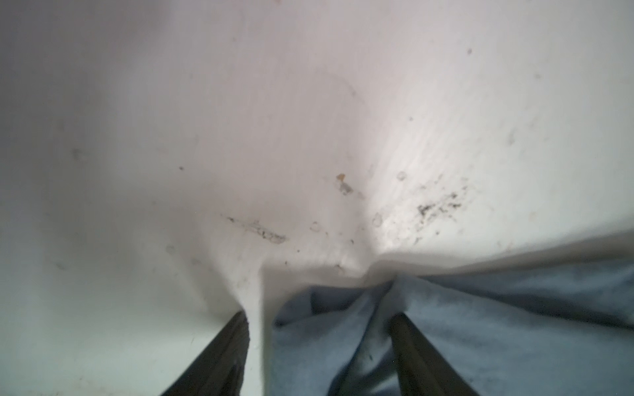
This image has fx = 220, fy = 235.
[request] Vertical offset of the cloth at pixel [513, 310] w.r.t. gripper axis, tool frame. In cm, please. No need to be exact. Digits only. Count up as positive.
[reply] 1
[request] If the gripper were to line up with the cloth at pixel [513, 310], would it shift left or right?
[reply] right
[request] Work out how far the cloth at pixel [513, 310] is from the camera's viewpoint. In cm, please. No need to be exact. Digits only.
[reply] 9
